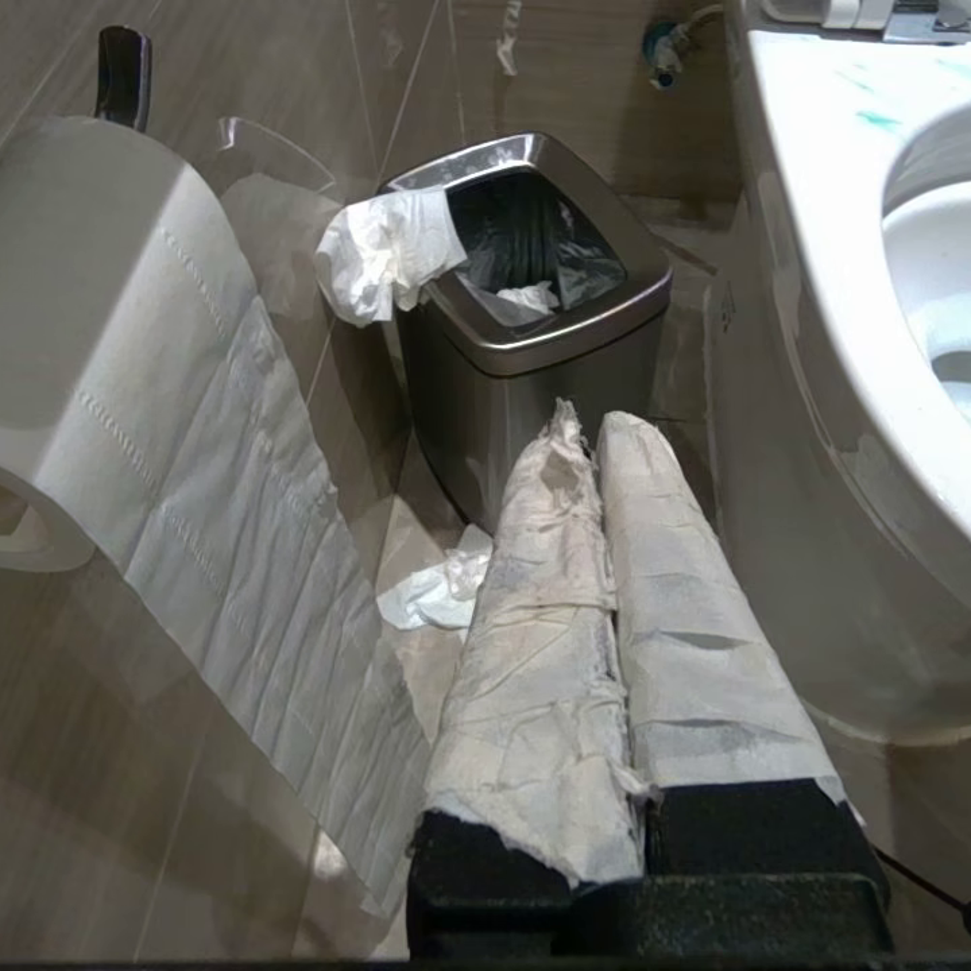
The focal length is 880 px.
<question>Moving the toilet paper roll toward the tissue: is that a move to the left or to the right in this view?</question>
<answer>right</answer>
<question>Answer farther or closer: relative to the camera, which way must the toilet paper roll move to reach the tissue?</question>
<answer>farther</answer>
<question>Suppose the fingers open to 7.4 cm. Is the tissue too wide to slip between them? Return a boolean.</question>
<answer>true</answer>
